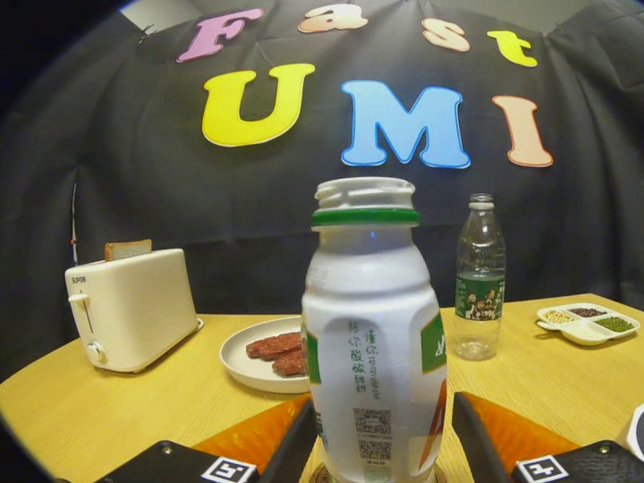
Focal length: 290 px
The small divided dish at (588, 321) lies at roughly 30.5 cm from the camera.
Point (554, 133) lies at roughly 64.3 cm from the camera.
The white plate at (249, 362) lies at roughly 30.7 cm from the camera.
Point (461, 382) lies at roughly 25.3 cm from the camera.
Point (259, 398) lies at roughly 24.7 cm from the camera.
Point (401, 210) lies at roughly 9.5 cm from the camera.
